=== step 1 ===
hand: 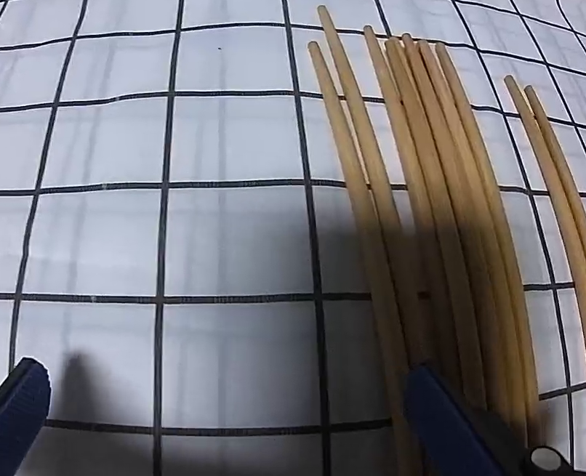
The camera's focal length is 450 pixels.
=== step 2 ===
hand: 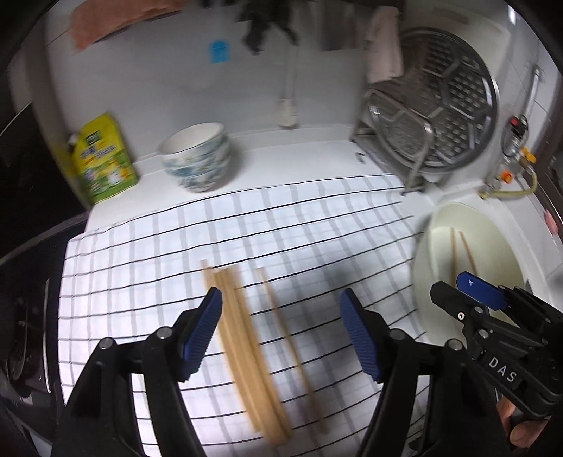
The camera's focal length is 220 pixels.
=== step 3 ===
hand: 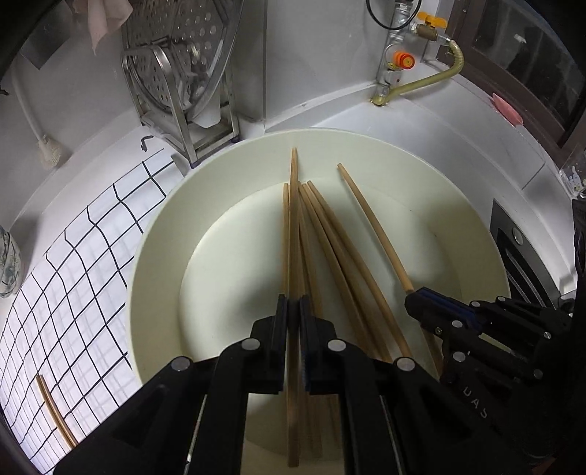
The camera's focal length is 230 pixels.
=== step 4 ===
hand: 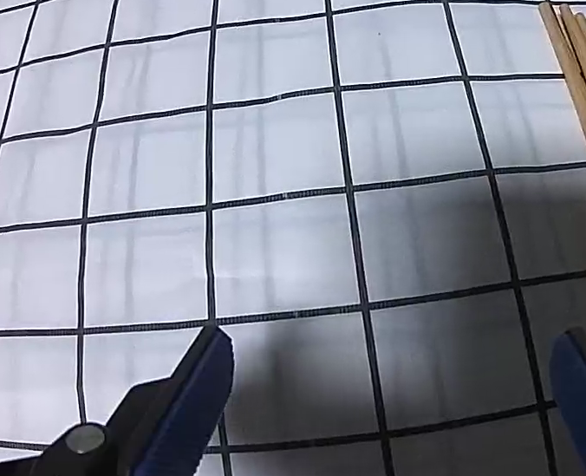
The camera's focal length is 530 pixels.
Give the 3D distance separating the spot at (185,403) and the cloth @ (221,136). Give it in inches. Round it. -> 4 inches
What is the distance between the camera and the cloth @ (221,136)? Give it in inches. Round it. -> 7 inches
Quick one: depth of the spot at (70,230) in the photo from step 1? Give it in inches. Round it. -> 5 inches
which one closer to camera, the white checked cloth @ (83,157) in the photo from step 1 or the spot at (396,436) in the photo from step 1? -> The spot at (396,436) in the photo from step 1
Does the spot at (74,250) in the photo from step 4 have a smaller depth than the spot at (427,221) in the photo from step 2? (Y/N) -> Y
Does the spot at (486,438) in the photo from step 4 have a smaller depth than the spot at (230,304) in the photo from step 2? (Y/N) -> Y
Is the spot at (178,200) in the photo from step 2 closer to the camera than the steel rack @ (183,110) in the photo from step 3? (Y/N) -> N
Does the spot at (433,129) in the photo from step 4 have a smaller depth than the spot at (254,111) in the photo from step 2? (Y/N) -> Y
